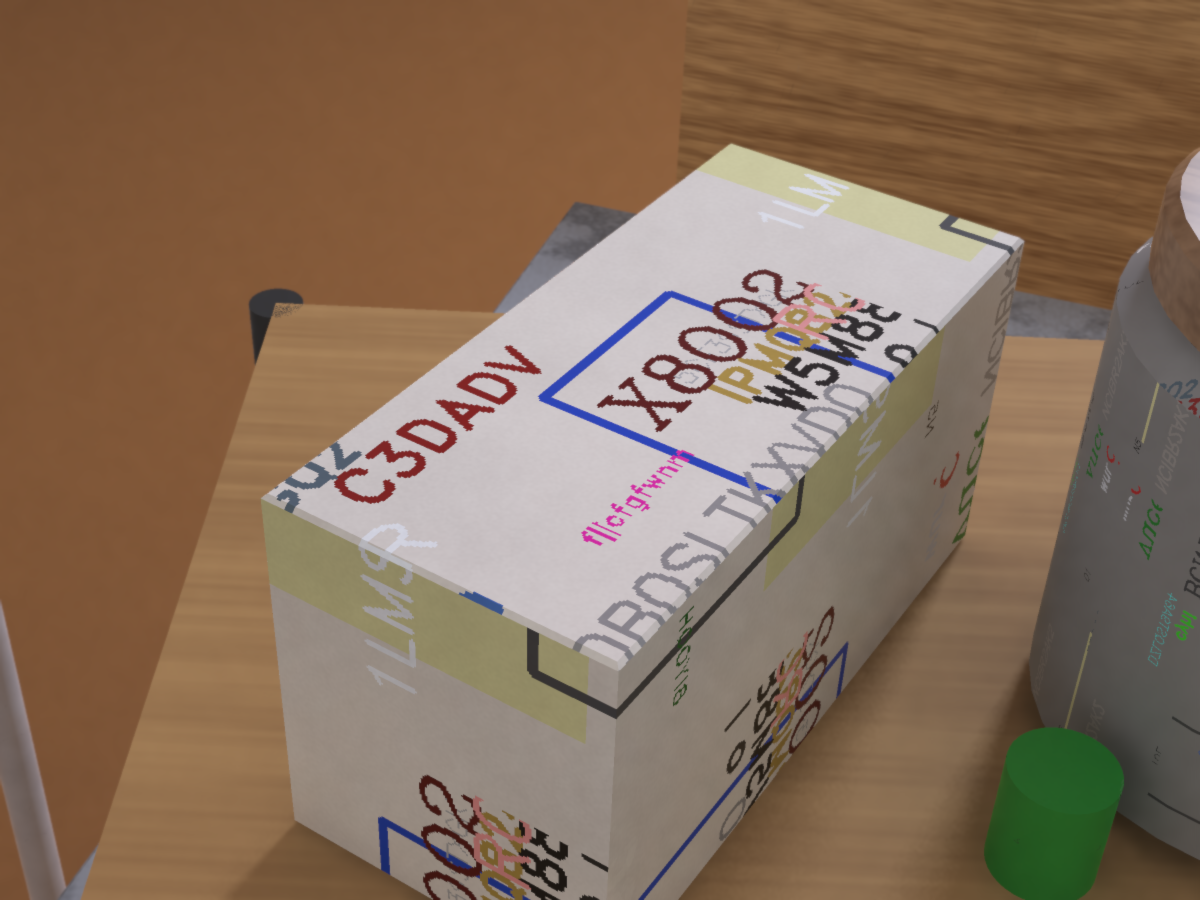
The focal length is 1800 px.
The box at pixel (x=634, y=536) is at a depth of 0.26 meters.
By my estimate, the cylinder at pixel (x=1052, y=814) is 0.29 meters from the camera.
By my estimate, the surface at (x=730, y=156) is 0.35 meters from the camera.
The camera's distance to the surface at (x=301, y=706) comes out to 0.29 meters.
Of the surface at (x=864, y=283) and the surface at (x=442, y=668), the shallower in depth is the surface at (x=442, y=668).
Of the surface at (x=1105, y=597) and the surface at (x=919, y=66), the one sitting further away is the surface at (x=919, y=66).
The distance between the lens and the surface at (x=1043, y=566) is 0.37 meters.
